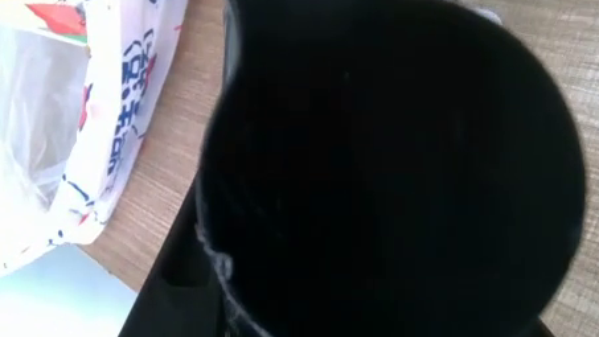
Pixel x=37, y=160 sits 354 mm from the camera.
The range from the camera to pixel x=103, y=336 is 1524 mm.
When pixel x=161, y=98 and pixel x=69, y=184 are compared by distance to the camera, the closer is pixel x=69, y=184.
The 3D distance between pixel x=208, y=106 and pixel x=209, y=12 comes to 67 mm.
